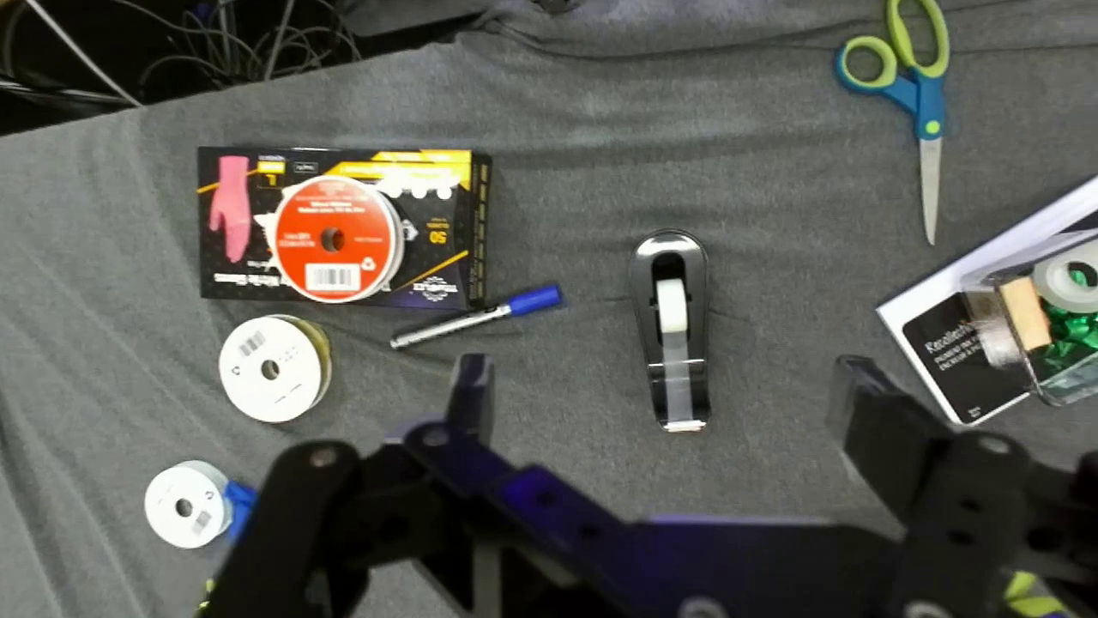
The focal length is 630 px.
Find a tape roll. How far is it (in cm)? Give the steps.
Pixel: (189, 507)
Endpoints: (181, 462), (194, 547)
Span in pixels = √((194 - 181)² + (547 - 462)²) = 86 px
Physical span ≈ 8.5 cm
Distance = focal length · physical span / span in pixels = 630 · 8.5 / 86 = 62.3 cm
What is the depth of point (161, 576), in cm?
65.6
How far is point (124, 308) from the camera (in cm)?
62.7
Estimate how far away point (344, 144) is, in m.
0.58
